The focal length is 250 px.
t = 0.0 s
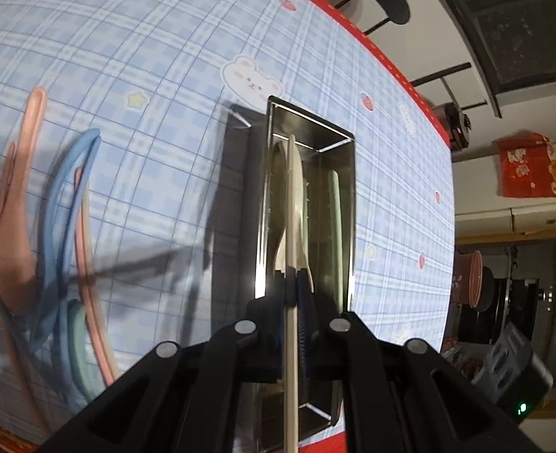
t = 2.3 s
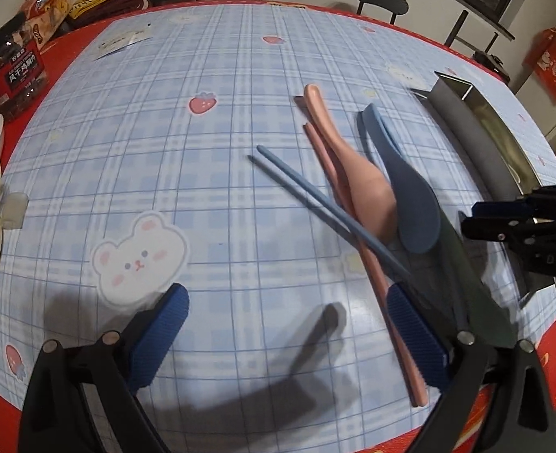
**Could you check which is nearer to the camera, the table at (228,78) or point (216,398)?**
Point (216,398)

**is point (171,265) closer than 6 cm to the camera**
No

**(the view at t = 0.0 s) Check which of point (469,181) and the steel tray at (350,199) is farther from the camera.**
Point (469,181)

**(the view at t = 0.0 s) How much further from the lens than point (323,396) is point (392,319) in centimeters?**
11 cm

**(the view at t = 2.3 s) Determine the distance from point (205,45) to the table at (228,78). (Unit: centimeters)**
9 cm

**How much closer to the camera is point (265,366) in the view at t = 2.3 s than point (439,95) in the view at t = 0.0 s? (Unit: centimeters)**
102 cm

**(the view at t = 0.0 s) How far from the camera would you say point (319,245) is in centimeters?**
23 cm

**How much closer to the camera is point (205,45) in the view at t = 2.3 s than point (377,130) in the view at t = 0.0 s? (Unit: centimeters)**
8 cm

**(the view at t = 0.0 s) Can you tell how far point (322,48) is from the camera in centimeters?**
27 cm

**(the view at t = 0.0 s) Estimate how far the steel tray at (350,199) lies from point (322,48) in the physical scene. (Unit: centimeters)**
22 cm

